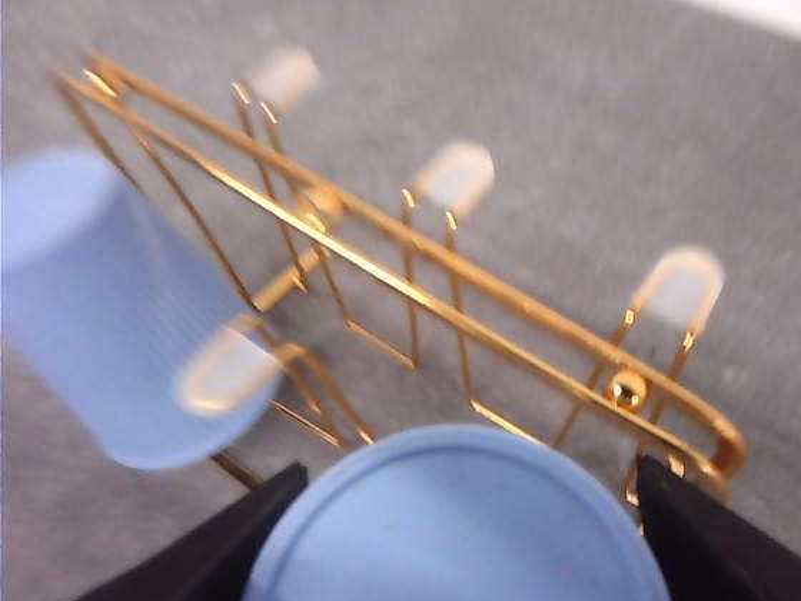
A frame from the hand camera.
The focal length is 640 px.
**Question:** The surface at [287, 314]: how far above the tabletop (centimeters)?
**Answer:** 0.0 centimetres

